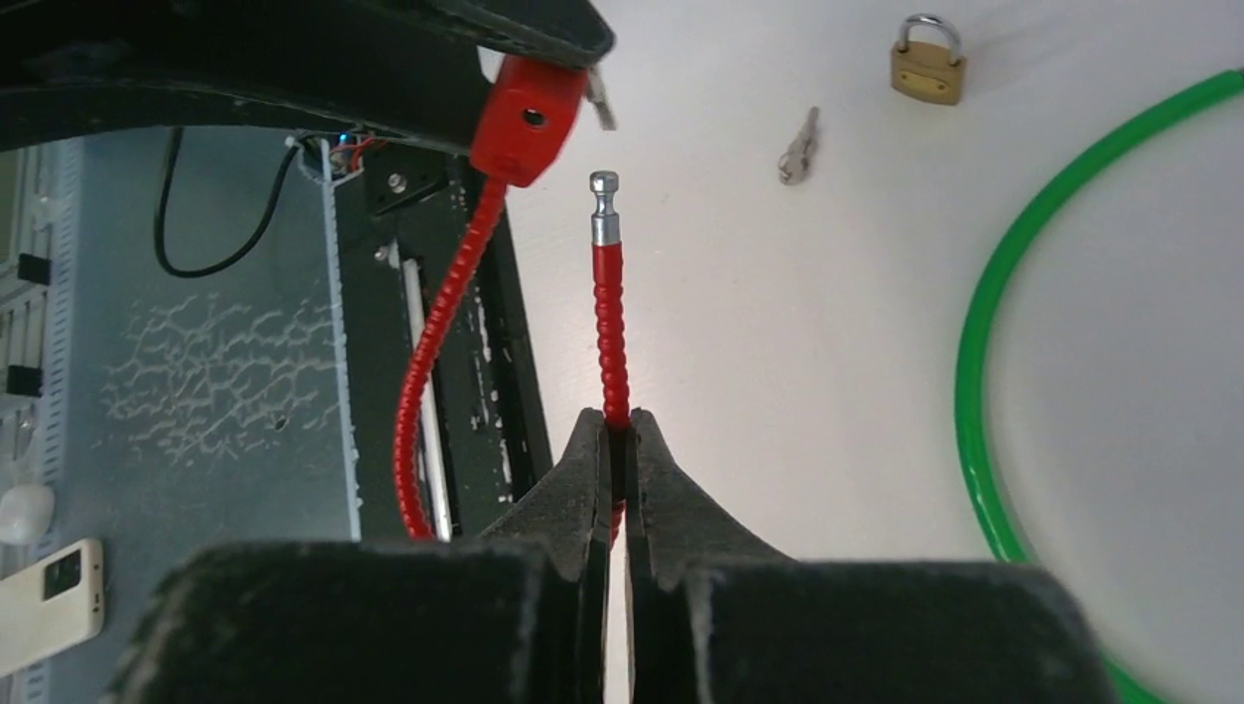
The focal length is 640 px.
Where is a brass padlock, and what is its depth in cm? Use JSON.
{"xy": [926, 65], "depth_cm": 31.7}
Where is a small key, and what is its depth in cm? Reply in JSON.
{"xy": [797, 160], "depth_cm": 35.6}
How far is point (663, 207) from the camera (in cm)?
38.9
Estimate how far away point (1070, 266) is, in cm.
29.7
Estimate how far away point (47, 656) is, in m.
0.509
